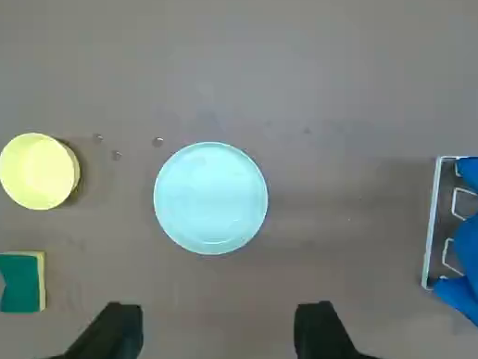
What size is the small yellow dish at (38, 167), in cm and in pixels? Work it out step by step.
Real span ≈ 11.4 cm
Opposite edges: (16, 202), (57, 141)
Span in pixels = √((57 − 16)² + (202 − 141)²) = 73 px
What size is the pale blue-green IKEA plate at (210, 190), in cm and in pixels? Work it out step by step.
Real span ≈ 18.3 cm
Opposite edges: (154, 198), (267, 198)
Span in pixels = 267 − 154 = 113 px
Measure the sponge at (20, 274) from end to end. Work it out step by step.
Real span ≈ 10.9 cm
Opposite edges: (20, 251), (22, 312)
Span in pixels = √((22 − 20)² + (312 − 251)²) = 61 px
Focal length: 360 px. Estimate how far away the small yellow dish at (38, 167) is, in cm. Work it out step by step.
Distance = focal length × real span ÷ span in pixels = 360 × 11.4 ÷ 73 = 56.2 cm
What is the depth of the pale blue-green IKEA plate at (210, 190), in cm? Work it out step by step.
Distance = focal length × real span ÷ span in pixels = 360 × 18.3 ÷ 113 = 58.3 cm
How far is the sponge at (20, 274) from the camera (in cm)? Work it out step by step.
Distance = focal length × real span ÷ span in pixels = 360 × 10.9 ÷ 61 = 64.3 cm
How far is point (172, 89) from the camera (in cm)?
56.9
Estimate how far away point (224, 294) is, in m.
0.623
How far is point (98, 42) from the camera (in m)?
0.559
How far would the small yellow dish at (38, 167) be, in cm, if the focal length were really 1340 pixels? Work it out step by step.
Distance = focal length × real span ÷ span in pixels = 1340 × 11.4 ÷ 73 = 209.3 cm
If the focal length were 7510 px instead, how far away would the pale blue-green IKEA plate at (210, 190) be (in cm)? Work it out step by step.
Distance = focal length × real span ÷ span in pixels = 7510 × 18.3 ÷ 113 = 1216.2 cm
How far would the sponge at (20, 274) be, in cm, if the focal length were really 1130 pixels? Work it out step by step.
Distance = focal length × real span ÷ span in pixels = 1130 × 10.9 ÷ 61 = 201.9 cm
